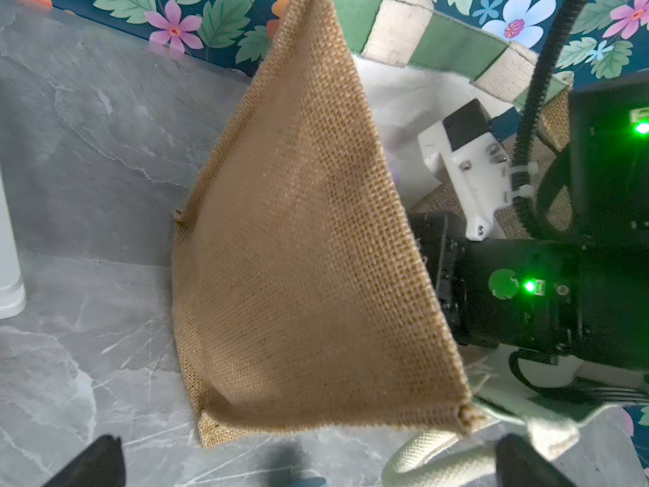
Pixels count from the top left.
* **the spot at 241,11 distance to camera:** 0.399 m
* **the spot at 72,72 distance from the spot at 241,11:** 0.175 m
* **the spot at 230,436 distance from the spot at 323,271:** 0.210 m
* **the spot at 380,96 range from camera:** 0.254 m
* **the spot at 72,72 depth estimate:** 0.336 m
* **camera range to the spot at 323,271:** 0.148 m
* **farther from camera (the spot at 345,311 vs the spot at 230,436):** The spot at 230,436
